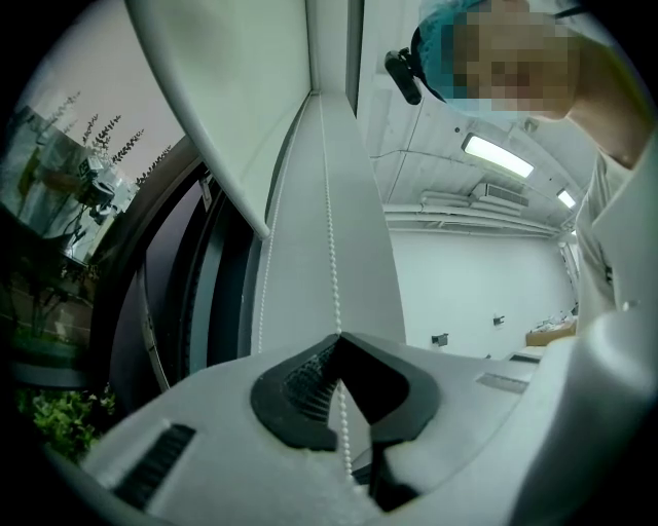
Input: Depth of point 409,172 from the viewer? In m, please. Leave out the unit.
Output: 1.505
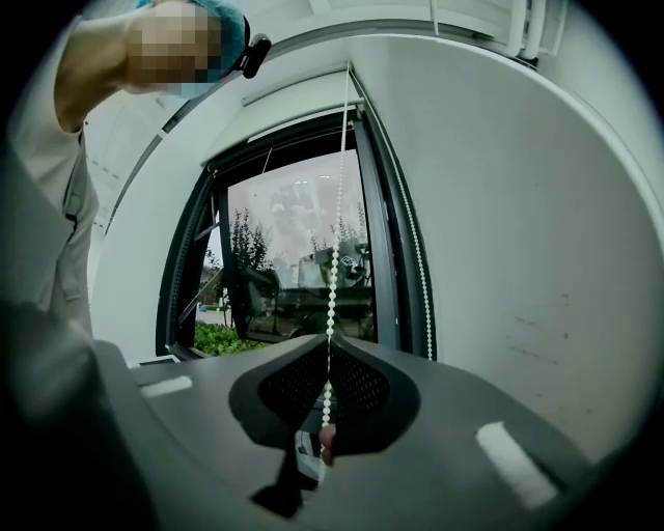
Input: Depth of point 242,144 from the viewer? In m, please. Leave out the unit.
Output: 0.485
